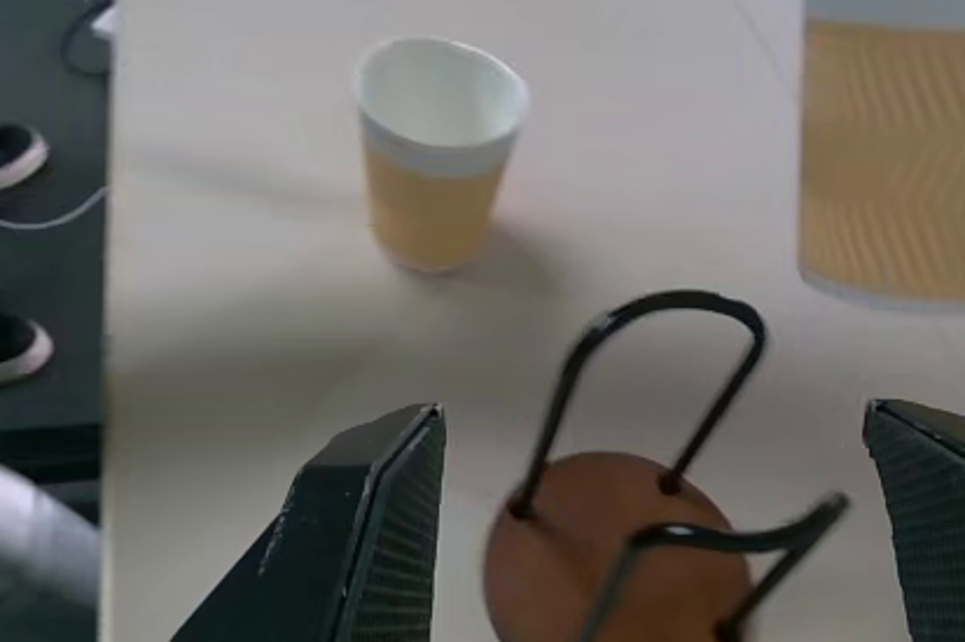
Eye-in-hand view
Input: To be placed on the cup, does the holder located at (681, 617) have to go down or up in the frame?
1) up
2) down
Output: 1
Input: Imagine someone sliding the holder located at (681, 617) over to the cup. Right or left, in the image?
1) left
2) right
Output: 1
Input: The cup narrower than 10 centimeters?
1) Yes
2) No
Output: 1
